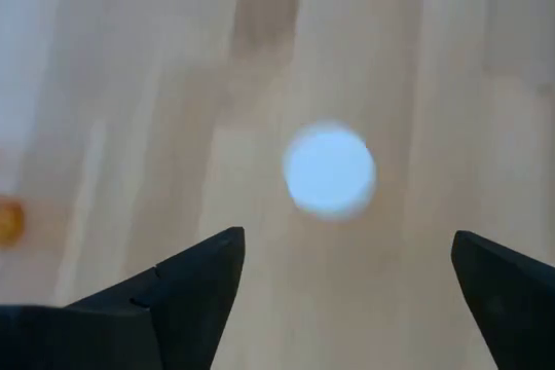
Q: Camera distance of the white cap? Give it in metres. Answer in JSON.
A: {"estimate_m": 0.166}
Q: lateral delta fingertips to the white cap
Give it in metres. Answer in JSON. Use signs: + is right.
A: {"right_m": -0.005}
